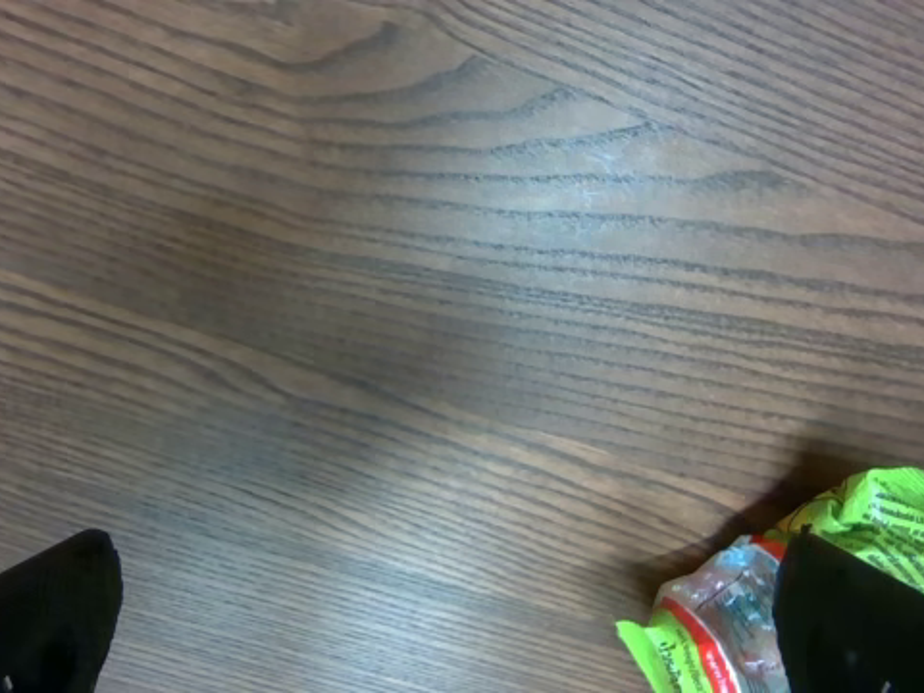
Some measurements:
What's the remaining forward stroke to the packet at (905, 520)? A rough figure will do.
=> 10 centimetres.
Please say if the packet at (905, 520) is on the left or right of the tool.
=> Right.
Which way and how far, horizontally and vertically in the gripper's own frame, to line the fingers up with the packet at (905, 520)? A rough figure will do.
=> Right by 16 centimetres and down by 8 centimetres.
